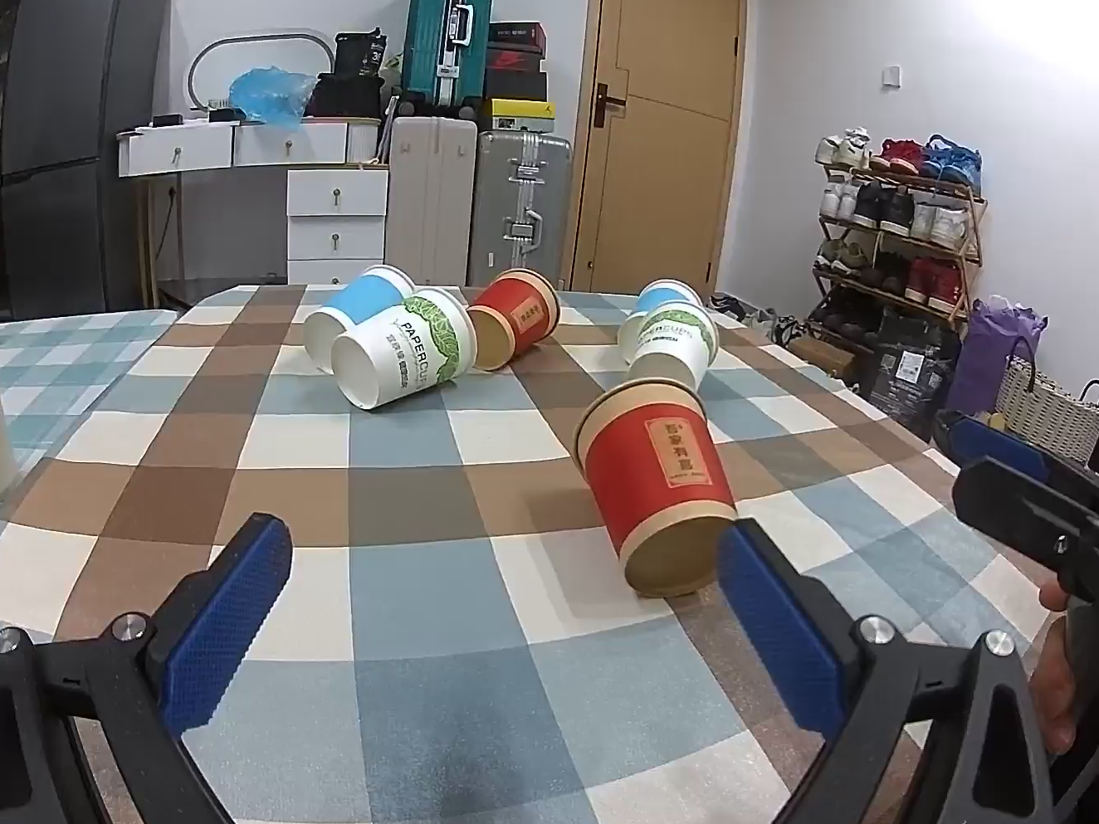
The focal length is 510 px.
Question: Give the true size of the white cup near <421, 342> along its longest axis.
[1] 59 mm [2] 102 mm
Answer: 2

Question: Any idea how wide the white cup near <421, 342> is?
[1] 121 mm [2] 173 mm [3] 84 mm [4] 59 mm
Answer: 4

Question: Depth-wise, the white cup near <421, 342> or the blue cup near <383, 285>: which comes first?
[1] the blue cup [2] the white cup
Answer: 2

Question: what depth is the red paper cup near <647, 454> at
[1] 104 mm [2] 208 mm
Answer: 2

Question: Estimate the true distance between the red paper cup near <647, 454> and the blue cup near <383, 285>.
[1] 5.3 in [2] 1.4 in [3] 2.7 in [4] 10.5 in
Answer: 4

